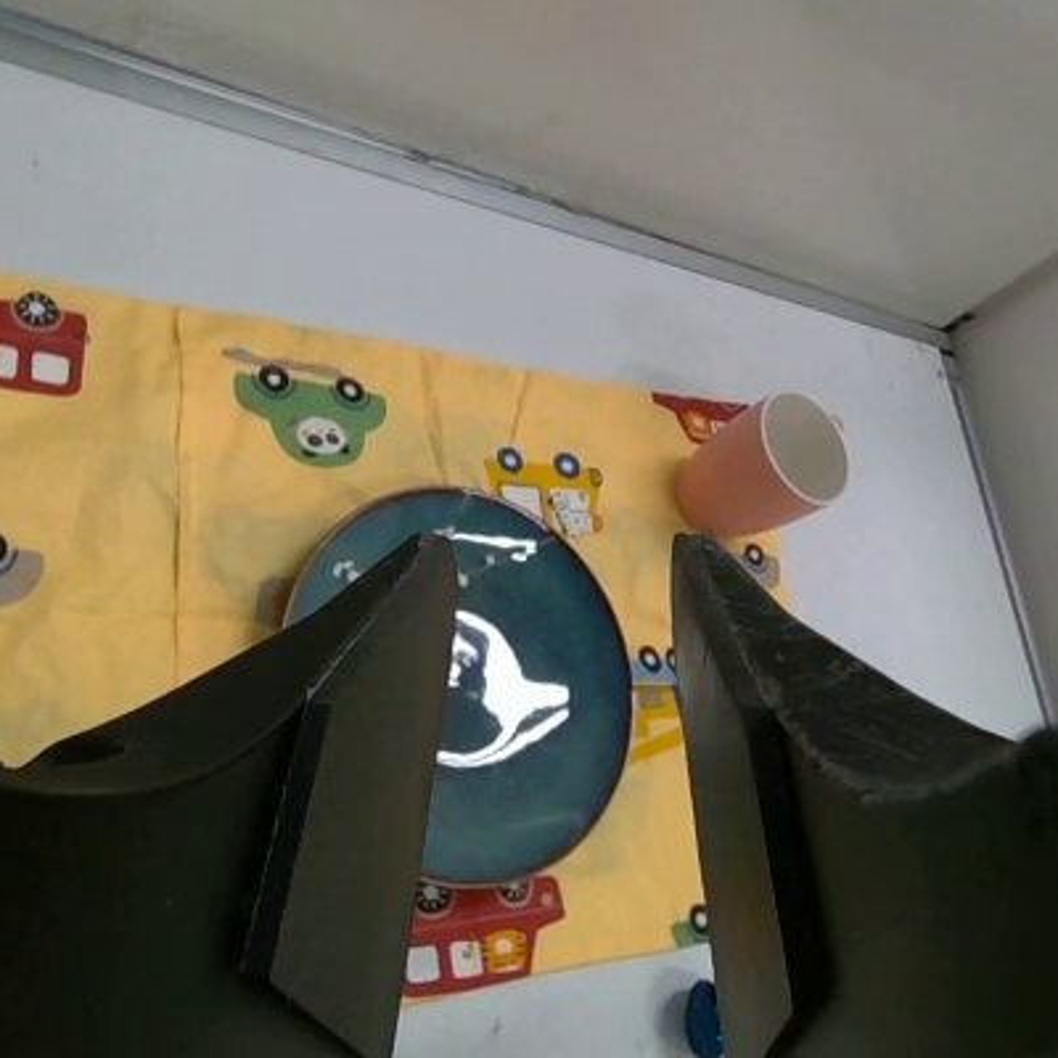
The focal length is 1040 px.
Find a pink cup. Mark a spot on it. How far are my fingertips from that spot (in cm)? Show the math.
Where the fingertips would meet: pixel (556, 551), depth ≈ 14.9 cm
Pink cup: pixel (776, 464), depth ≈ 71.7 cm
Forward = object depth - fingertip depth = 71.7 - 14.9 = 56.8 cm
Right of the fingertips ≈ 13.0 cm
Down from the fingertips ≈ 0.2 cm
Distance = sqrt(forward^2 + right^2 + down^2) = sqrt(56.8^2 + 13.0^2 + 0.2^2) = 58.3 cm
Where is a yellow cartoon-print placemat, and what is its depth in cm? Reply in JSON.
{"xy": [109, 488], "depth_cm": 50.7}
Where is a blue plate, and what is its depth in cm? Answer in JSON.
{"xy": [540, 673], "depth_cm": 59.6}
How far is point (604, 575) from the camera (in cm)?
66.8
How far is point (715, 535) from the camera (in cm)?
73.4
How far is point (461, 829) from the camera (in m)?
0.526
